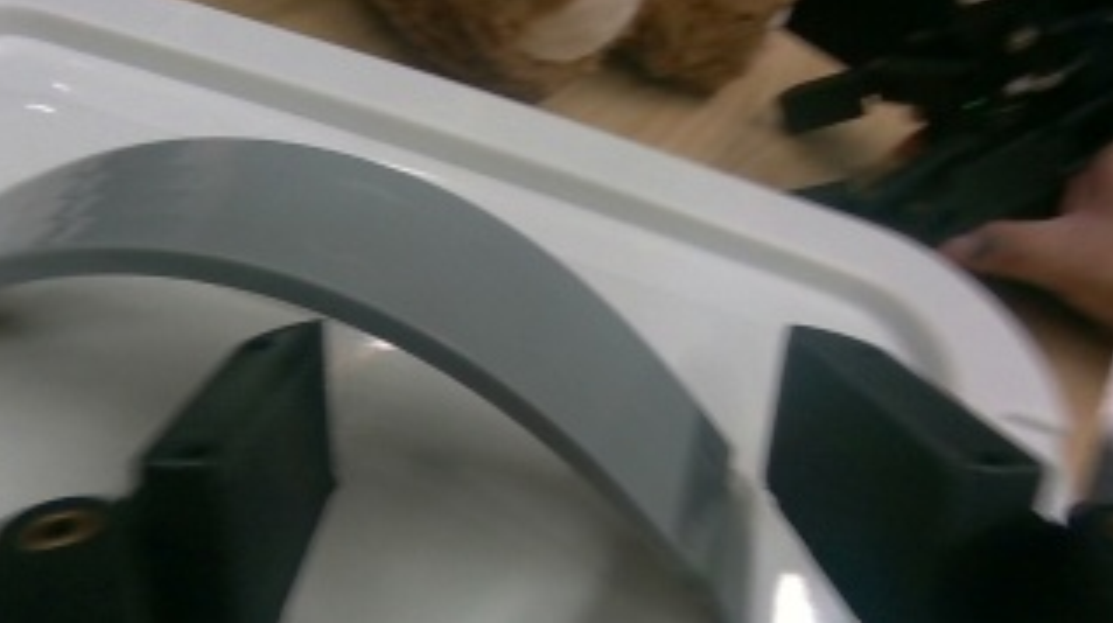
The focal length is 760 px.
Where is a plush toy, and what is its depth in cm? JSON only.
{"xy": [512, 5], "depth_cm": 24.8}
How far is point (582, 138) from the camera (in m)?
0.155
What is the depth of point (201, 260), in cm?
7.9
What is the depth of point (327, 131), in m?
0.152
